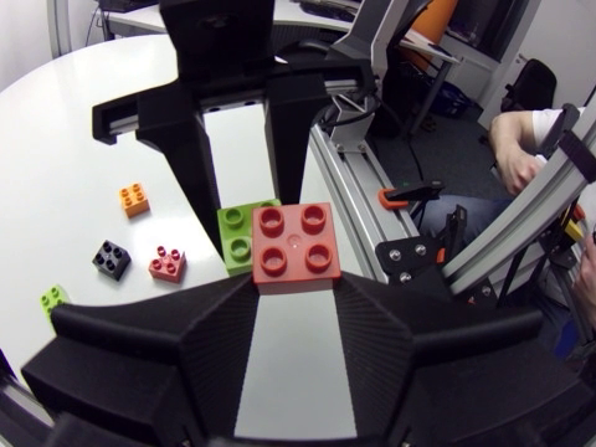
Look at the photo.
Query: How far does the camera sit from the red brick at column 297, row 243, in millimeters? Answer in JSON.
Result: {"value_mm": 111}
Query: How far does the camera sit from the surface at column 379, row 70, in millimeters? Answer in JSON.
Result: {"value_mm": 320}
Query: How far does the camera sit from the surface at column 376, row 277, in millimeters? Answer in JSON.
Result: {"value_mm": 300}
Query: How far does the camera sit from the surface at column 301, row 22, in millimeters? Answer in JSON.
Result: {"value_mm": 999}
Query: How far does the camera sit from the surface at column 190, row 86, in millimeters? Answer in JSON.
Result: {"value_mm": 120}
